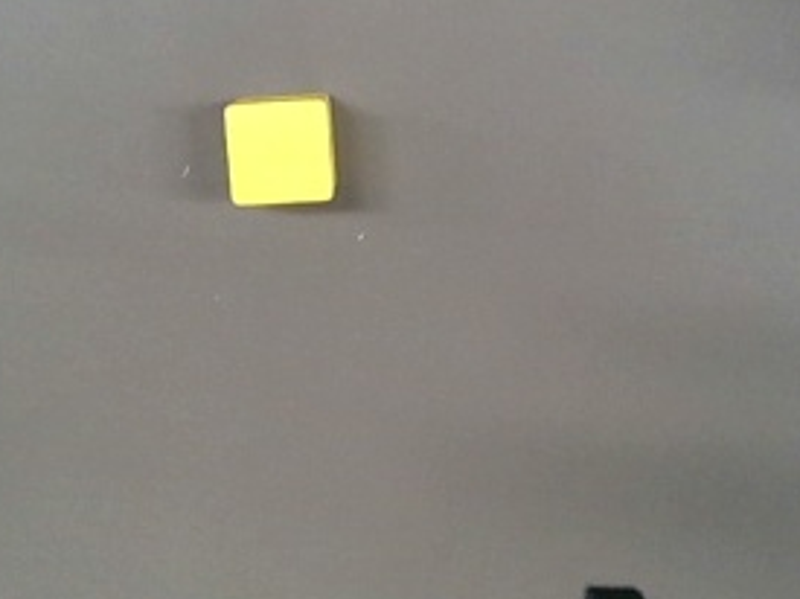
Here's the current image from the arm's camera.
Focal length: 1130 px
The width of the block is 2.2in.
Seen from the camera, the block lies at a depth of 21.4in.
